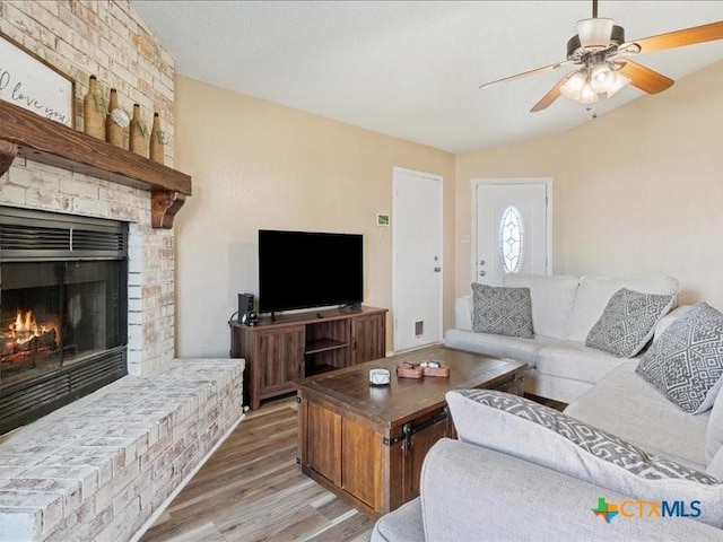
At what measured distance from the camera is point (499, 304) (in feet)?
11.8

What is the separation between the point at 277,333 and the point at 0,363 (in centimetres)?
160

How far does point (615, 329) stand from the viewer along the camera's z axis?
2938 millimetres

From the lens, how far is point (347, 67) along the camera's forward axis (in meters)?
2.94

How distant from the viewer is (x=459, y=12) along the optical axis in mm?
2373

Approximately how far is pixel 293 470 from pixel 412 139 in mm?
3606

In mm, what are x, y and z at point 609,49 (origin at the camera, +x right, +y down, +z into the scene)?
(1192, -1067, 2029)

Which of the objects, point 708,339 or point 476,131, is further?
point 476,131

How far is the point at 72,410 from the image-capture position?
1.94 metres

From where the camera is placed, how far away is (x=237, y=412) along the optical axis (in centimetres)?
281

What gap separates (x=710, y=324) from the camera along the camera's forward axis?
1970mm

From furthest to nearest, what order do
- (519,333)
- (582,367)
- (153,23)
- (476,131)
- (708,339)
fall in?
(476,131), (519,333), (582,367), (153,23), (708,339)

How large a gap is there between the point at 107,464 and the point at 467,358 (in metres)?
1.95

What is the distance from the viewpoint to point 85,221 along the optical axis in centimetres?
214

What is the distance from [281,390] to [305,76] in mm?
2308

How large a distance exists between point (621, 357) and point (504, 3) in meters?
2.32

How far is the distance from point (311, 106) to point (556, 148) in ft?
9.37

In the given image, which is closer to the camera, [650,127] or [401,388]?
[401,388]

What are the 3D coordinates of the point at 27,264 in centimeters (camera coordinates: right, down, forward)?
(-148, -3, 188)

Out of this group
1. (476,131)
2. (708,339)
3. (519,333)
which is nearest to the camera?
(708,339)

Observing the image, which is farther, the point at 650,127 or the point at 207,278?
the point at 650,127

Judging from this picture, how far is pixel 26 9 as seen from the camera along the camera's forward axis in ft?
5.53

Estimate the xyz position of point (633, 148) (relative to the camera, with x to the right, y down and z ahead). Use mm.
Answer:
(2634, -1188, 4094)
